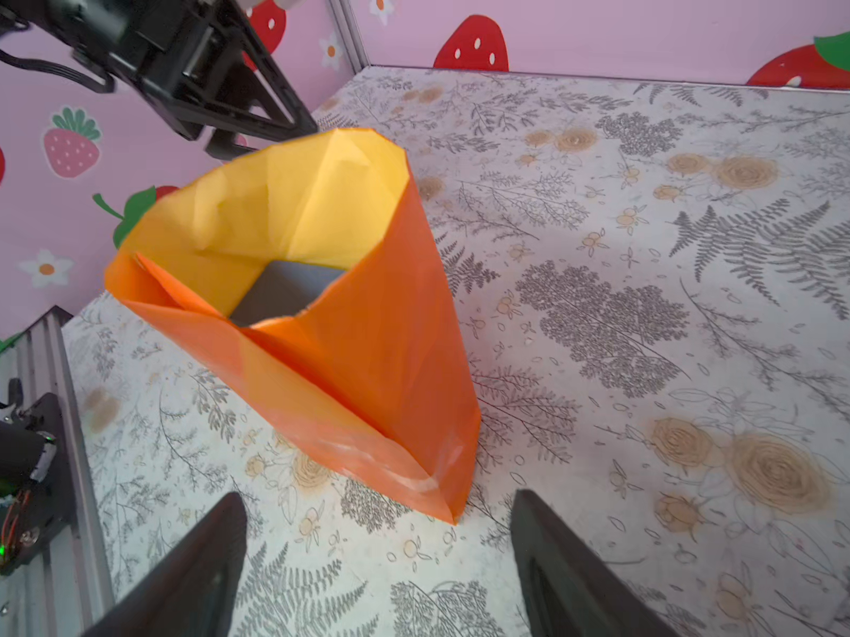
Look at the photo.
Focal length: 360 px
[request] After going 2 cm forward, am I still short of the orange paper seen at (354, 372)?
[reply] Yes
